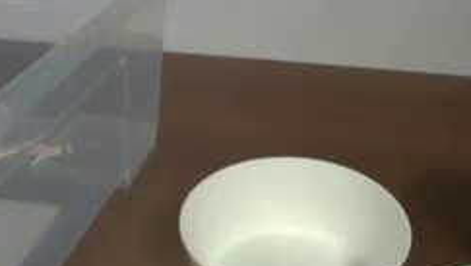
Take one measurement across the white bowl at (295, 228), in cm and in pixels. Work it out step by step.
Physical span: about 11.7 cm
Opposite edges: (180, 213), (403, 257)
Span in pixels = sqrt((403 - 180)^2 + (257 - 213)^2) = 227 px
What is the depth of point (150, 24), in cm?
37.9
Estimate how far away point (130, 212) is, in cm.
40.3
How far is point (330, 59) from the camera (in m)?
0.618
